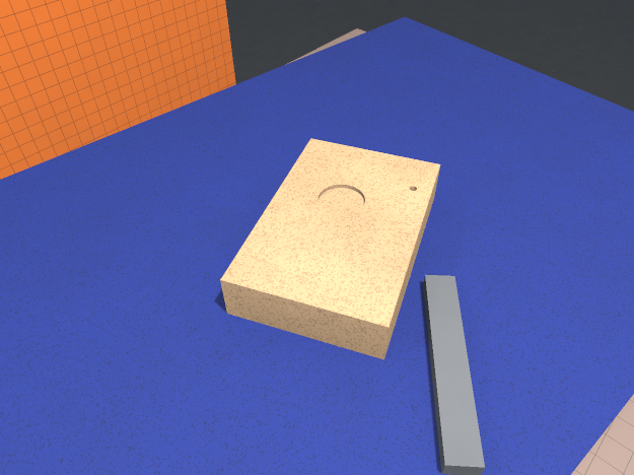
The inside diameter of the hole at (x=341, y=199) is 34 mm.
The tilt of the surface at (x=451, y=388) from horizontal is 0 degrees.
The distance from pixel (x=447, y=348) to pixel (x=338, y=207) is 124 mm.
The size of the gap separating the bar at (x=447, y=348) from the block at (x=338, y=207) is 10 mm.
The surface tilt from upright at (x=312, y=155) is 90 degrees.
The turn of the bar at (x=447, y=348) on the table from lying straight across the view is 86 degrees.
